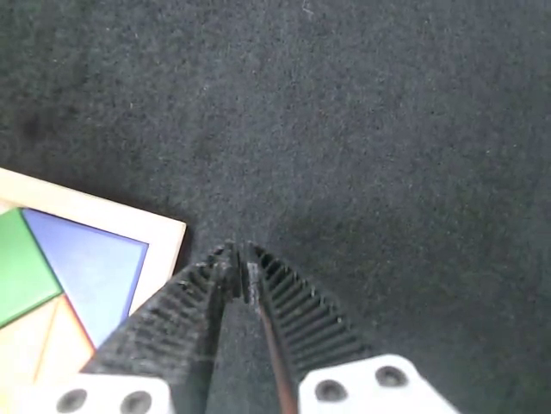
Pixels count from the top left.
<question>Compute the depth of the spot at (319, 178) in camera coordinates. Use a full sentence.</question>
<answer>The image puts the spot at (319, 178) at a depth of 15.8 cm.</answer>
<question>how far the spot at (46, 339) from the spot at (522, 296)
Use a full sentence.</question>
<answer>The actual distance between the spot at (46, 339) and the spot at (522, 296) is close to 18.6 cm.</answer>
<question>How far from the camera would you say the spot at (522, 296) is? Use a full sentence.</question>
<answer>From the lens, the spot at (522, 296) is about 15.9 cm away.</answer>
